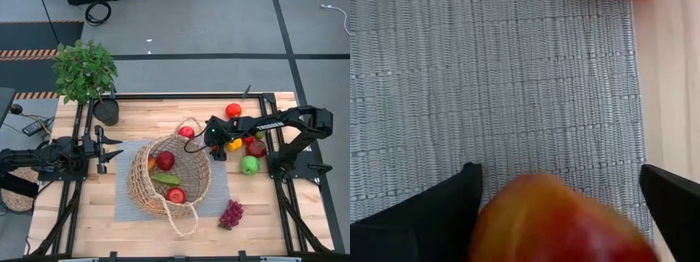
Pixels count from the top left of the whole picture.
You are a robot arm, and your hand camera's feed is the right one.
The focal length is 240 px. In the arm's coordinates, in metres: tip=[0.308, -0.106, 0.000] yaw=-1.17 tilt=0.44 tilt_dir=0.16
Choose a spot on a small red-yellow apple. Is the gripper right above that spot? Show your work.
Small red-yellow apple: pixel (552, 219)
Spot straight below the gripper: (562, 171)
Gap right in the image ≈ -0.011 m
Gap up in the image ≈ -0.011 m
Image right, in the arm's axes = (cos(yaw), sin(yaw)) = (cos(-1.17), sin(-1.17)) = (0.390, -0.921)
Image up, in the arm's axes = (-sin(yaw), cos(yaw)) = (0.921, 0.390)
Move = gap right * image right + gap up * image up = -0.011 * (0.390, -0.921) + (-0.011) * (0.921, 0.390) = (-0.014, 0.006) m
Target = tip + move = (0.308, -0.106) + (-0.014, 0.006) = (0.294, -0.100) m
Distance to move = sqrt((-0.014)^2 + 0.006^2) = 0.015 m
Lined up (within 0.02 m)? 0.015 < 0.02, so yes
